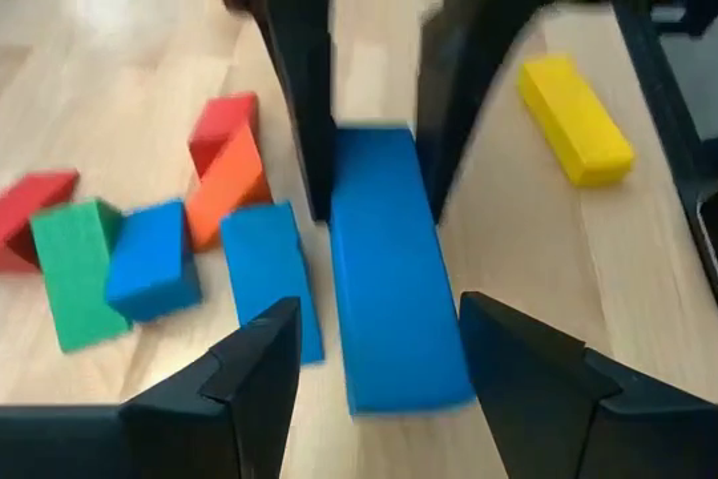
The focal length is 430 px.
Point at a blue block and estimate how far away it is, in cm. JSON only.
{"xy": [402, 345], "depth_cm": 10.8}
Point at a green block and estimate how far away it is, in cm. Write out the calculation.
Location: (76, 228)
Endpoints: (72, 205), (105, 338)
Apparent span = √((105 - 72)² + (338 - 205)²) = 137 px
True span ≈ 5.9 cm
Distance from the camera = focal length × true span / apparent span = 430 × 5.9 / 137 = 18.5 cm
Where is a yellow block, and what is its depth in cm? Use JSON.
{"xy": [593, 151], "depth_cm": 19.3}
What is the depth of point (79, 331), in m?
0.177
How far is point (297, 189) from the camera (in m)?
0.212
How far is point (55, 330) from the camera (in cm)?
18.2
